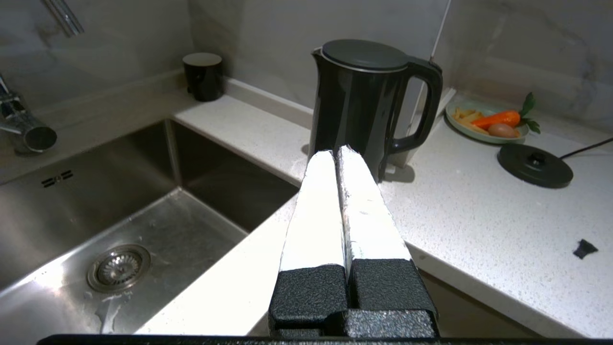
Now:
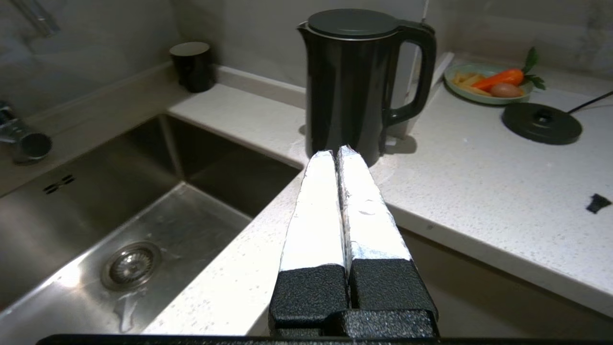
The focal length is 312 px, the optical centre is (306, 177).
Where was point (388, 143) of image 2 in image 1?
[387, 170]
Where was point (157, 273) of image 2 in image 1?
[144, 277]
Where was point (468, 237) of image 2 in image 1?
[459, 271]
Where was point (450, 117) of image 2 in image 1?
[449, 151]
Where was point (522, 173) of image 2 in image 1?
[514, 212]
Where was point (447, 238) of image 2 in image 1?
[438, 270]
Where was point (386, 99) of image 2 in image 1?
[390, 129]
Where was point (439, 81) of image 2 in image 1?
[440, 115]
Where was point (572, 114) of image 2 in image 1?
[563, 159]
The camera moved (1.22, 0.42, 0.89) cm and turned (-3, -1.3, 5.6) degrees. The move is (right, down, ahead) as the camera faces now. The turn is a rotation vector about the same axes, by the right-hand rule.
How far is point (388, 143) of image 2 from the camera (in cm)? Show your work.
Same point in image 1: (387, 170)
Lens distortion: small
With the camera's turn undone = (387, 170) rotated by (3, 1.3, -5.6) degrees = (393, 145)
Shift in x = 393 - 388 = 5 px, too small to triangulate
Estimated depth ≈ 59.5 cm
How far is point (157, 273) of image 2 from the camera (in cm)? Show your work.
Same point in image 1: (144, 277)
Lens distortion: small
With the camera's turn undone = (144, 277) rotated by (3, 1.3, -5.6) degrees = (165, 273)
Shift in x = 165 - 157 = 8 px, too small to triangulate
Estimated depth ≈ 63.7 cm
